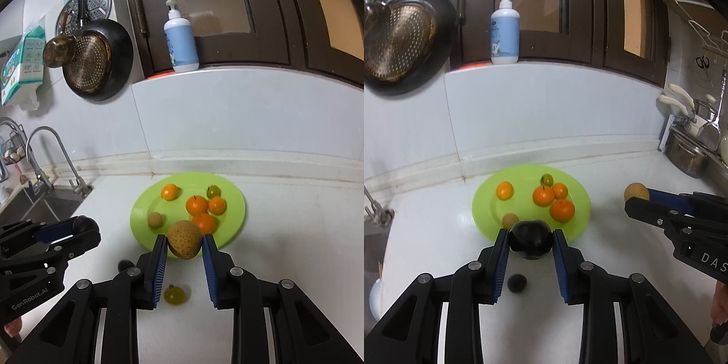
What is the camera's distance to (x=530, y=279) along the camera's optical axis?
0.21m

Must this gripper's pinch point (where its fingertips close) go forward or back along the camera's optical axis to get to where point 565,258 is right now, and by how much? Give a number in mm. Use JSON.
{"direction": "back", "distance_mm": 44}

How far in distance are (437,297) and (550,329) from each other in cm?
17.6

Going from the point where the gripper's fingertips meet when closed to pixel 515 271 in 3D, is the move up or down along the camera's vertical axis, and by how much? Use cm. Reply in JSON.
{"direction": "down", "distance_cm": 8.8}

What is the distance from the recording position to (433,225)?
0.26 meters

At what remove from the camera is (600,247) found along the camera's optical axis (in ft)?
0.86

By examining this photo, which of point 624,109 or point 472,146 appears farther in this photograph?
point 624,109

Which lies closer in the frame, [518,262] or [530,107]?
[518,262]

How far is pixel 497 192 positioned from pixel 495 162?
0.336 ft

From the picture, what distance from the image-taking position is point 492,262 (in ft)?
0.26

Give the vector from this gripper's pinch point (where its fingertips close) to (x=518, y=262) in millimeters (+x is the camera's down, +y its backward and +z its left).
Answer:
(78, -105, 28)

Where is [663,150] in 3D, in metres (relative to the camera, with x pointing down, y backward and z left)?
(-0.134, -0.577, -0.480)

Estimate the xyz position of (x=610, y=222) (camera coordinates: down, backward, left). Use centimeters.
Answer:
(7.5, -30.5, -12.5)

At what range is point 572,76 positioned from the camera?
1.099ft

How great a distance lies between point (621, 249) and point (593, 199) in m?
0.12

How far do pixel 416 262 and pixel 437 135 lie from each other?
257 mm

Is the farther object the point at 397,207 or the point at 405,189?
the point at 405,189

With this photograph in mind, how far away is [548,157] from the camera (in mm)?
433

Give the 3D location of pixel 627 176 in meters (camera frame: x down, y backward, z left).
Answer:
(-0.015, -0.426, -0.221)

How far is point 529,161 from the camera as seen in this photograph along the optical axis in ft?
1.37

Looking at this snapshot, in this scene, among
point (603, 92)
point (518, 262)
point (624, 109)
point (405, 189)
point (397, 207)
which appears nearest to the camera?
point (518, 262)

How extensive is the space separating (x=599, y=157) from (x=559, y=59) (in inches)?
11.66

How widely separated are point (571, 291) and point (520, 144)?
36.7 centimetres

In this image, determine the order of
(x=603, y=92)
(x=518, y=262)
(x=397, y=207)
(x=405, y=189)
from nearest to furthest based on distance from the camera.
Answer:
(x=518, y=262)
(x=397, y=207)
(x=405, y=189)
(x=603, y=92)

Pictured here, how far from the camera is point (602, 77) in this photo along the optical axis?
1.169 feet

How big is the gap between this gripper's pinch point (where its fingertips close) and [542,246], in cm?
2.6

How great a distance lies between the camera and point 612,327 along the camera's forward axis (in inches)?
1.60
